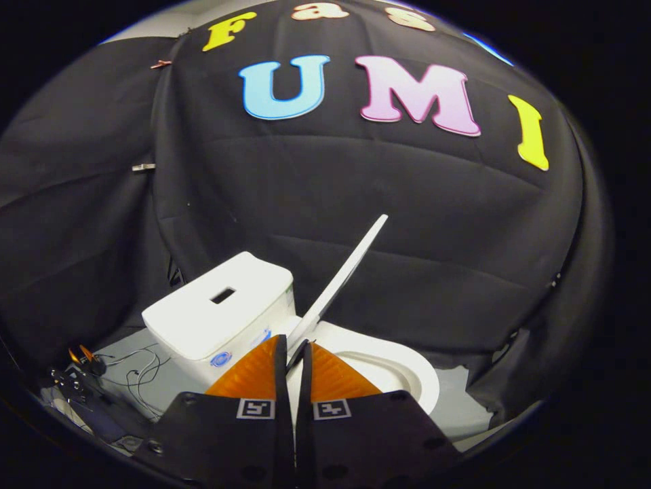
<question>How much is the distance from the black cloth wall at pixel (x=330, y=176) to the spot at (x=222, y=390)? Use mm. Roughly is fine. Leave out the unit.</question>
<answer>658</answer>
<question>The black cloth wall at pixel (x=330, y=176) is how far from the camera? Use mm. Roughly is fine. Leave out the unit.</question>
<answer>648</answer>
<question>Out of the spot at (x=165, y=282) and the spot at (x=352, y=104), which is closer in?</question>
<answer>spot at (x=352, y=104)</answer>
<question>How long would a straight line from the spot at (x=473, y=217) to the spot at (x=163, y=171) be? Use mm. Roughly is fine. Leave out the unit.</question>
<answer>1225</answer>
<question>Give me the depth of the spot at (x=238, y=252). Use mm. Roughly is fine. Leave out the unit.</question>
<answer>882</answer>
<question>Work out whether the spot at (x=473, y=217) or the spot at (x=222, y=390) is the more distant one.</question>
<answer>spot at (x=473, y=217)</answer>
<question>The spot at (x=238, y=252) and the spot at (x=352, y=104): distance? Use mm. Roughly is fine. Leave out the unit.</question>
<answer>773</answer>
